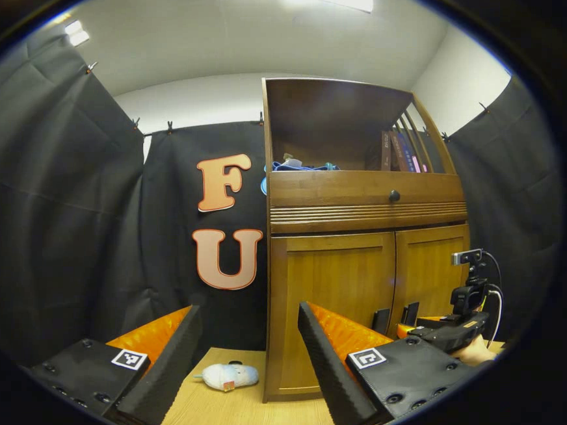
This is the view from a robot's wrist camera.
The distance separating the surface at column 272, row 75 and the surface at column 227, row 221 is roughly 83.9 inches.
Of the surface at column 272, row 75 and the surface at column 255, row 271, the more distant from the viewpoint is the surface at column 272, row 75.
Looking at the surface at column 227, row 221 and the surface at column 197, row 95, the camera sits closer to the surface at column 227, row 221.
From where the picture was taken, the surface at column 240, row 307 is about 33.2 inches away.
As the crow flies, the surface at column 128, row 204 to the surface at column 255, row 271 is 27.6 inches.
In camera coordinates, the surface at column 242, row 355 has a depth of 29.5 inches.
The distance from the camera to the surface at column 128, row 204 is 30.7 inches.
